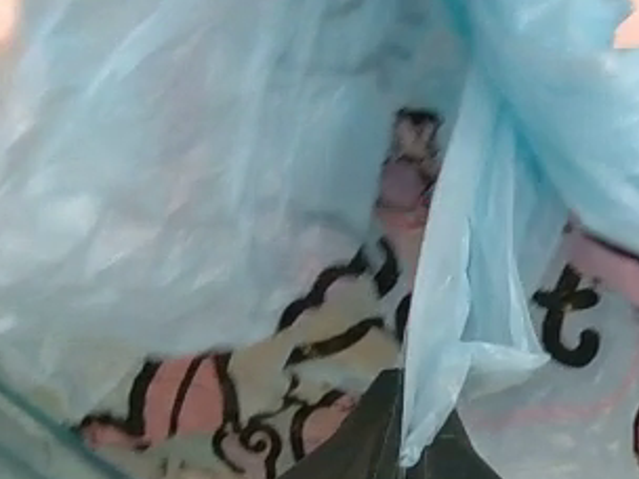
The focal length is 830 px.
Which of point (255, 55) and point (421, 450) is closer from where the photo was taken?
point (421, 450)

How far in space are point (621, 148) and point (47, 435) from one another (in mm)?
172

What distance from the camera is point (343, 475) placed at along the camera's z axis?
3.72 inches

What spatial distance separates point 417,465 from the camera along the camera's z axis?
98 millimetres

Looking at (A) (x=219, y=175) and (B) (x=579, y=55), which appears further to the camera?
(A) (x=219, y=175)

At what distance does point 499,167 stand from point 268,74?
0.044 m

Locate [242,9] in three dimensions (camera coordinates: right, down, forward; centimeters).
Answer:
(-1.2, -3.7, 14.0)

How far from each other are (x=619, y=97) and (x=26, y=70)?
9.1cm

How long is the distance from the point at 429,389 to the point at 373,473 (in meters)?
0.023

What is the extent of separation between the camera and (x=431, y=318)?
11.8 centimetres

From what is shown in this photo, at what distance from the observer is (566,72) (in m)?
0.122

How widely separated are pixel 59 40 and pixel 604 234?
0.299 feet

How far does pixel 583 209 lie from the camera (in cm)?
13.1

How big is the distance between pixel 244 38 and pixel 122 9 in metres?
0.020

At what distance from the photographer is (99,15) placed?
13.5 cm

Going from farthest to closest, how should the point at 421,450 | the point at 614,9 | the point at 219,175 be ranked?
the point at 219,175, the point at 614,9, the point at 421,450

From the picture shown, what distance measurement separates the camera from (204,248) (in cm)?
15.2

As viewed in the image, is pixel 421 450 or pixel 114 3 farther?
pixel 114 3

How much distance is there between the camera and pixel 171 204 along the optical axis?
0.482 ft

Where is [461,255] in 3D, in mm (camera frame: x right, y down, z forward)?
(21, 2, 122)

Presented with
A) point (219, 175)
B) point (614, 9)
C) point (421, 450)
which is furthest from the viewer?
point (219, 175)

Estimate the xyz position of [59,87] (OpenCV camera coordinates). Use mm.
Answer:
(-40, -23, 136)

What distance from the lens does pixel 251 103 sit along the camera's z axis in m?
0.148
